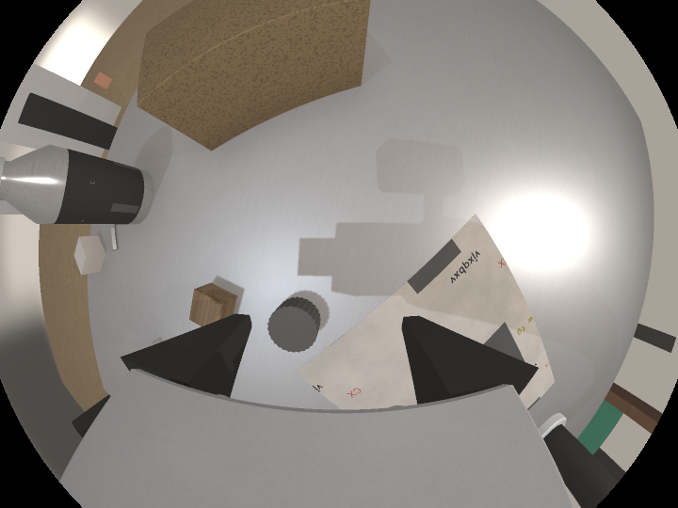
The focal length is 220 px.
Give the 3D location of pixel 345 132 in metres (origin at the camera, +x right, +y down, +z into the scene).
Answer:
(0.005, -0.098, 0.163)

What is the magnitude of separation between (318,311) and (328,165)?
116mm

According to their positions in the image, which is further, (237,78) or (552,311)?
(552,311)

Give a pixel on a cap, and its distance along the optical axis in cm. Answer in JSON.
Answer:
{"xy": [295, 325], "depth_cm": 15.1}

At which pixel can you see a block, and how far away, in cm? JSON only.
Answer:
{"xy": [90, 254], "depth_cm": 15.2}

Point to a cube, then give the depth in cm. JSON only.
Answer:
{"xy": [211, 304], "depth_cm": 14.7}

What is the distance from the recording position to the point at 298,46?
93 millimetres

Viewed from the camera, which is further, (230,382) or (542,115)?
(542,115)

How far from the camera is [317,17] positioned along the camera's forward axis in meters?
0.073

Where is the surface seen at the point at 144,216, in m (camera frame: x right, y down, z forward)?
(-0.201, -0.038, 0.169)

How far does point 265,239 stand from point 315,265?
4.6cm

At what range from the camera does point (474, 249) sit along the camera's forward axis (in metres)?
0.168

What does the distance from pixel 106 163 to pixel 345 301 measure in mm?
244

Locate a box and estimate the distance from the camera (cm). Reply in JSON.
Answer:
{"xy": [249, 62], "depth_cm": 9.1}

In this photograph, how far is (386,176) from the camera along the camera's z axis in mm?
165

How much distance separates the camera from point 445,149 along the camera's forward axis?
16.2 cm

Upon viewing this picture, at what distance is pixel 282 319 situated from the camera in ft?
0.494

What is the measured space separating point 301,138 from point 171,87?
109 mm

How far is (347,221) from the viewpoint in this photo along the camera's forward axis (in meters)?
0.169

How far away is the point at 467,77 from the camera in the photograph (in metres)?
0.154

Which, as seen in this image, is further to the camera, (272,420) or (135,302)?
(135,302)
